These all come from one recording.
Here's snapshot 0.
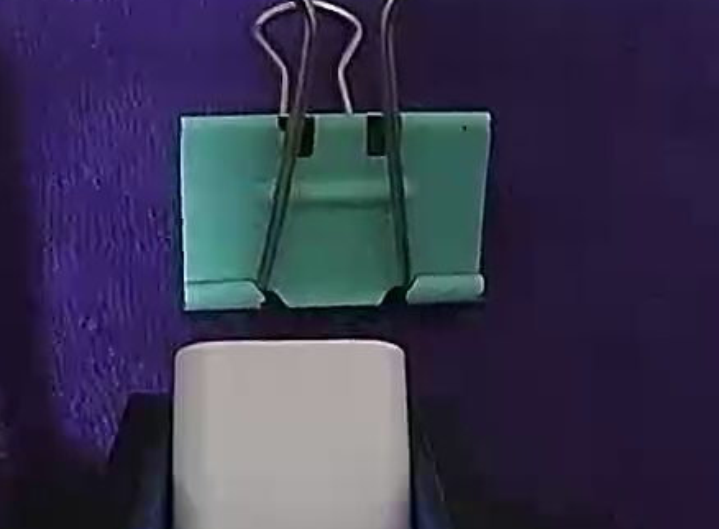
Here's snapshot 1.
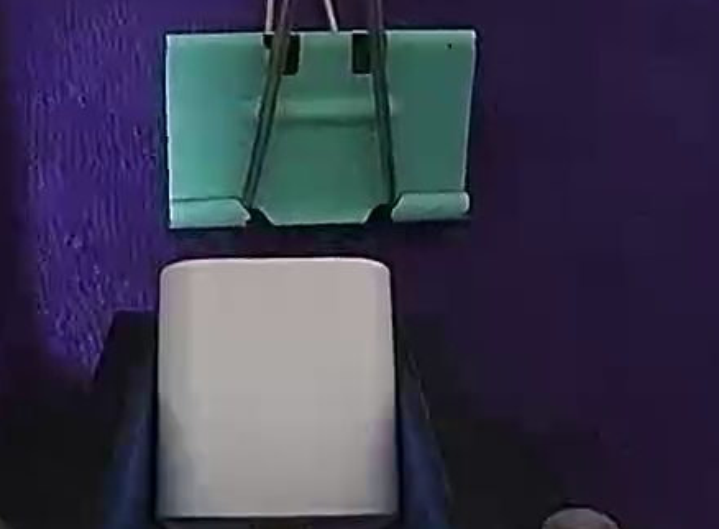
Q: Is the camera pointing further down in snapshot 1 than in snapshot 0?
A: Yes
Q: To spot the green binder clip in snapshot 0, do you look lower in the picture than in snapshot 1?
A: Yes
